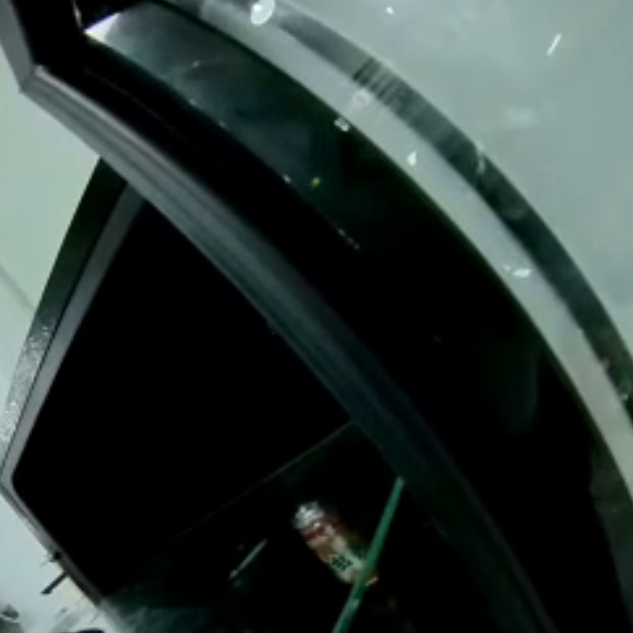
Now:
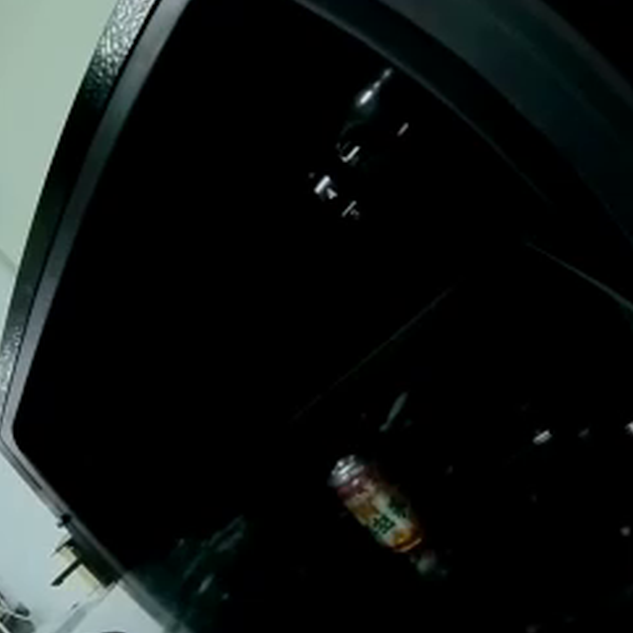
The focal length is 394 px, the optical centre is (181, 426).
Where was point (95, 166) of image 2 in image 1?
[84, 296]
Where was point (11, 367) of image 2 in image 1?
[12, 432]
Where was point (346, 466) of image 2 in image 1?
[308, 512]
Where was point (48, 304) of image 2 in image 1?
[45, 391]
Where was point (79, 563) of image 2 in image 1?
[68, 574]
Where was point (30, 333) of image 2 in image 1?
[30, 406]
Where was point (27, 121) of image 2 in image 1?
[29, 144]
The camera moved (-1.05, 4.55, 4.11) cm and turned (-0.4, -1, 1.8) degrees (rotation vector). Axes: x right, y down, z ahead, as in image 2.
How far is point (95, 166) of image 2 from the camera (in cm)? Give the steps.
In image 1: (84, 296)
Lens distortion: too large to triangulate
Depth by eye: about 14.7 cm
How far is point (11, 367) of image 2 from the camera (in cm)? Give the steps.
In image 1: (12, 432)
Lens distortion: too large to triangulate
Depth by eye: about 25.2 cm
